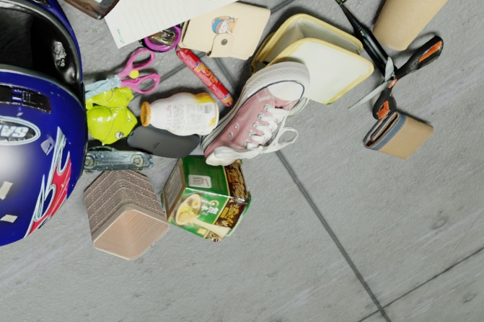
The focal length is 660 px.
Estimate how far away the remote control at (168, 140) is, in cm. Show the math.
Edge pixels: (127, 136), (194, 149)
True size across the line of sight ≈ 10.3 cm
Apparent size = √((194 - 127)² + (149 - 136)²) = 68 px
Distance = focal length · true size / apparent size = 660 · 10.3 / 68 = 100.0 cm
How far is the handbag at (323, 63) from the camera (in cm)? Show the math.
Edge pixels: (270, 34), (361, 82)
True size across the line of sight ≈ 15.7 cm
Apparent size = √((361 - 270)² + (82 - 34)²) = 103 px
Distance = focal length · true size / apparent size = 660 · 15.7 / 103 = 100.6 cm
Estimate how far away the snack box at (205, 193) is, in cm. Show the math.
Edge pixels: (160, 197), (251, 197)
True size across the line of sight ≈ 14.6 cm
Apparent size = 251 - 160 = 91 px
Distance = focal length · true size / apparent size = 660 · 14.6 / 91 = 105.9 cm
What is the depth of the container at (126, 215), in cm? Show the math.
Edge pixels: (126, 170), (127, 259)
True size across the line of sight ≈ 13.7 cm
Apparent size = √((127 - 126)² + (259 - 170)²) = 89 px
Distance = focal length · true size / apparent size = 660 · 13.7 / 89 = 101.6 cm
